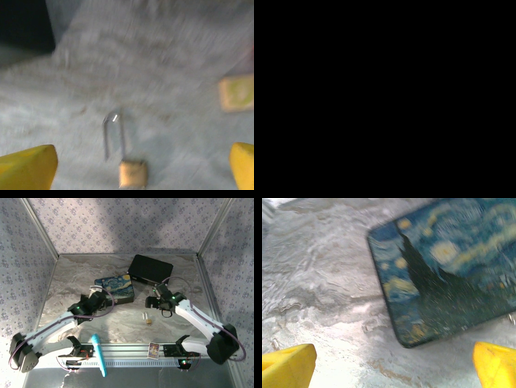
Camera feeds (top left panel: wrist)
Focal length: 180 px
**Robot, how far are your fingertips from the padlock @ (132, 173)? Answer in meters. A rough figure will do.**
0.12 m

